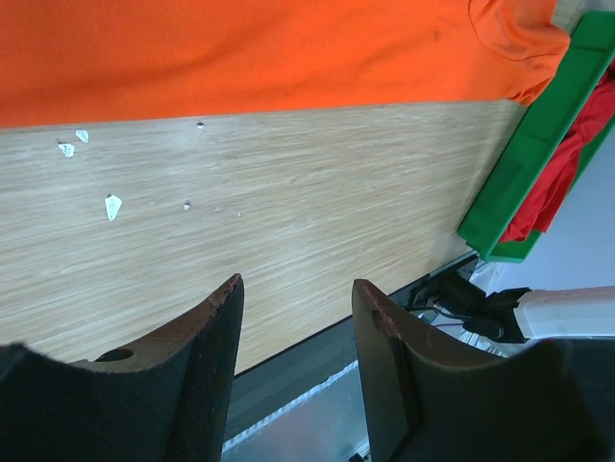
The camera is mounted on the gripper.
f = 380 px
Q: Which is closer to where the photo was taken from, the orange shirt at 269,48 or the green tray at 538,125?
A: the orange shirt
Q: What is the distance between the camera and the surface at 46,125? No need to be exact.
A: roughly 7 in
Q: Which of the surface at 441,215 and the surface at 27,288 is at the greater distance from the camera?
A: the surface at 441,215
Q: please estimate depth for the surface at 417,246
No need to be exact.
A: roughly 21 in
Q: What's farther from the viewpoint: the surface at 145,104 or the surface at 470,69?
A: the surface at 470,69
Q: What's the camera depth reading for the surface at 107,195? No need to be exact.
A: roughly 8 in
Q: Judging from the image, how far is the surface at 27,288 from the green tray at 538,125? No need to be exact.
A: roughly 24 in
